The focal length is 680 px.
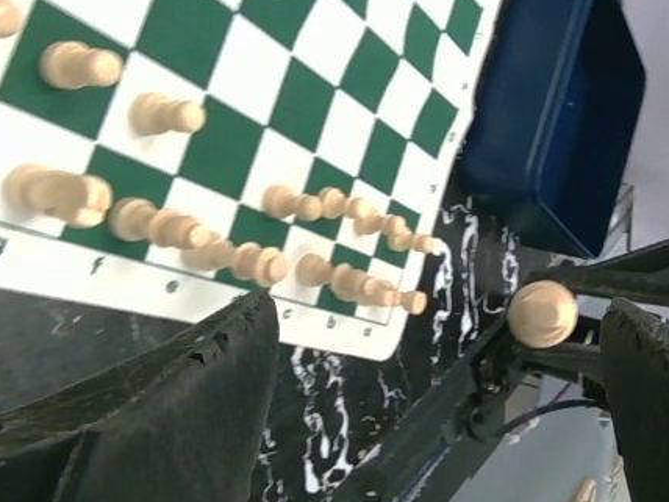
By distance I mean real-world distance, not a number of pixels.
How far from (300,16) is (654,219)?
0.620 m

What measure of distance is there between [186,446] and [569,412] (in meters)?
0.751

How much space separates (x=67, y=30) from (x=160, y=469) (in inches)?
7.54

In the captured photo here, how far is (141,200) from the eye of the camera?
26.9 centimetres

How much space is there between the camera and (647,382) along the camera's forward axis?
0.106 meters

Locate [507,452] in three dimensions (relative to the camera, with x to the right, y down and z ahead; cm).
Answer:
(16.6, 19.3, 63.5)

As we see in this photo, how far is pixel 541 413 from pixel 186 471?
0.599 m

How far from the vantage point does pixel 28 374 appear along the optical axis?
0.260 meters

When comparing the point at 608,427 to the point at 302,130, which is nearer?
the point at 302,130

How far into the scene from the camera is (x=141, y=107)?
0.866ft

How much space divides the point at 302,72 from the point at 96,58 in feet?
0.400

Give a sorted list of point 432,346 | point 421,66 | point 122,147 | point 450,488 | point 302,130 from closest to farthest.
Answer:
1. point 122,147
2. point 302,130
3. point 421,66
4. point 432,346
5. point 450,488

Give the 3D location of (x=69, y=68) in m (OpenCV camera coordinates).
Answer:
(-0.084, -0.059, 0.231)

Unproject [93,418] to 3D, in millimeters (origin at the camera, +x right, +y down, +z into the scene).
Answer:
(-27, 19, 84)

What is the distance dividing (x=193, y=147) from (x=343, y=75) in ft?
0.323

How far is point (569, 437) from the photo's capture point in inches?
31.15

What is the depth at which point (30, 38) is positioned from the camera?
0.233m

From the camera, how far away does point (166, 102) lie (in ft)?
0.854

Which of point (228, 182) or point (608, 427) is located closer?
point (228, 182)

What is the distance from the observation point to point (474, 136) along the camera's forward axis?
0.458 meters

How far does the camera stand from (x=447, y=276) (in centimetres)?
48.0

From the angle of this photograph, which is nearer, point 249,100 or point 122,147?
point 122,147

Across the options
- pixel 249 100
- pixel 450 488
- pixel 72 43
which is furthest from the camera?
pixel 450 488
